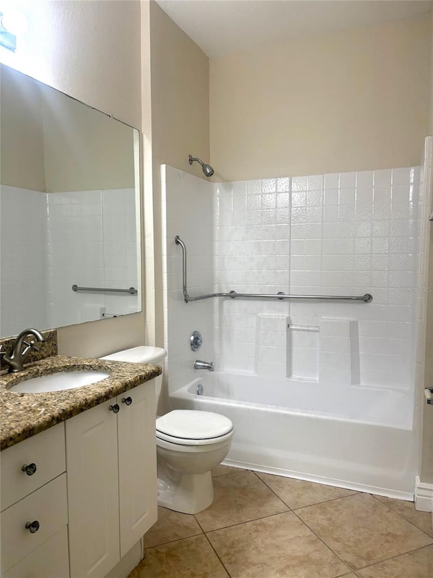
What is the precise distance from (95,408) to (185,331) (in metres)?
1.46

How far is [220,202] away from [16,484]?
8.13ft

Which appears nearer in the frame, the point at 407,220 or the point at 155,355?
the point at 155,355

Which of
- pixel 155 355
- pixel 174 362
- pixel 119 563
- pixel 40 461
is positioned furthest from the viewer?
pixel 174 362

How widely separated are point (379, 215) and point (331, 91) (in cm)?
90

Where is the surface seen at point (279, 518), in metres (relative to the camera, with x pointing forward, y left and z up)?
(2.02, -0.30, -1.10)

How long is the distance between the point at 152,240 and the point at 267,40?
1.64 metres

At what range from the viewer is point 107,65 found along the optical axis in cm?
210

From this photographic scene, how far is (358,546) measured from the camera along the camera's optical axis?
1.82 m

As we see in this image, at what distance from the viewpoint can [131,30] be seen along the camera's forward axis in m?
2.28

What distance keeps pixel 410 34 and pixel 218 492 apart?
9.60 feet

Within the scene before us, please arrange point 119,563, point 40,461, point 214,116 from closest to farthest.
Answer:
point 40,461 → point 119,563 → point 214,116

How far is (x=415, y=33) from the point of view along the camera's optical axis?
258cm

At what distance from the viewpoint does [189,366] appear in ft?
9.30

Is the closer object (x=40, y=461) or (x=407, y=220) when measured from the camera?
(x=40, y=461)

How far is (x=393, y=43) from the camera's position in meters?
2.63

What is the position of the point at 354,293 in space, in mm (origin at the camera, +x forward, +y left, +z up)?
(2826, -926, -32)

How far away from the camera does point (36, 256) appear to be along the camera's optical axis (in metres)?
1.73

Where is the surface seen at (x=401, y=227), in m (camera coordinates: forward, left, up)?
(2.68, -1.18, 0.39)

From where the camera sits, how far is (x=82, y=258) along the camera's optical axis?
201 centimetres

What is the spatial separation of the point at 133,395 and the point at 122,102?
155 cm

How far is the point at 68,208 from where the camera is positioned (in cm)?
191
